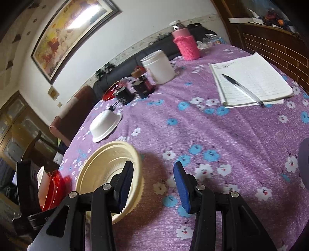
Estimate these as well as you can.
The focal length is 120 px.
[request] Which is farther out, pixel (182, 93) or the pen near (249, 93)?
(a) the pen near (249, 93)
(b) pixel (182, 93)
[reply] (b)
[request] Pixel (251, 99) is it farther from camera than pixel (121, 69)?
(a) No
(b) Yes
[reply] (a)
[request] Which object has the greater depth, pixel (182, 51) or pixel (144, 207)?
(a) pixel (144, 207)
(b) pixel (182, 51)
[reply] (b)
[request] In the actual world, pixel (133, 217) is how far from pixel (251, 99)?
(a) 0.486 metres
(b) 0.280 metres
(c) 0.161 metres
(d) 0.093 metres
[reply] (b)
